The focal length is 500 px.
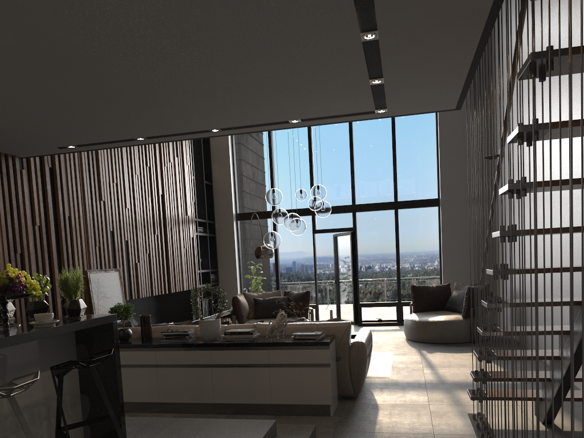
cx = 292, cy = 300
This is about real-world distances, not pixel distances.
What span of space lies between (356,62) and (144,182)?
17.2 feet

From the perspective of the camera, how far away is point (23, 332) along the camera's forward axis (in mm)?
2585

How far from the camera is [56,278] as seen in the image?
18.3 feet

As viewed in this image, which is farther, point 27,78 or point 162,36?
point 27,78

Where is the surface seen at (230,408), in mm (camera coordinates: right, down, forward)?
(-596, 1039, 4810)

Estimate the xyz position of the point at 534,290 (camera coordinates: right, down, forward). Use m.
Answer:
(3.26, -0.14, 6.72)

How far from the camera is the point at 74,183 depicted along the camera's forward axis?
596 centimetres

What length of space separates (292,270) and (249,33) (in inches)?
325

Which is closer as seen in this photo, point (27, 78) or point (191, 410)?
point (27, 78)

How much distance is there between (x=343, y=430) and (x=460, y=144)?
24.1 ft

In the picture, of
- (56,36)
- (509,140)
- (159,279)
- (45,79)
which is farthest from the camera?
(159,279)

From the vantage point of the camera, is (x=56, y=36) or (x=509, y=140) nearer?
(x=509, y=140)

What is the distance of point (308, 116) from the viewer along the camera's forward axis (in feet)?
13.7

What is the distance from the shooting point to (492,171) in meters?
9.50

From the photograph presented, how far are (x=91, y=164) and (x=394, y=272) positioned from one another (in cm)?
629

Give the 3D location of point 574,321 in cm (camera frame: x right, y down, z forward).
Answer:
(183, 14, 323)

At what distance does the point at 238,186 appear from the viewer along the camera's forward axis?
10924 mm

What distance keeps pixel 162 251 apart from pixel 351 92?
5162mm

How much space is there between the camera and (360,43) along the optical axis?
2808 millimetres

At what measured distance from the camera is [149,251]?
7673mm

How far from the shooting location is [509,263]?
827 cm

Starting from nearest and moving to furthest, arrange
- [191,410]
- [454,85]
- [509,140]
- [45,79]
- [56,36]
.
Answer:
1. [509,140]
2. [56,36]
3. [45,79]
4. [454,85]
5. [191,410]

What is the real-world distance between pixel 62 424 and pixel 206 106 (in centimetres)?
249
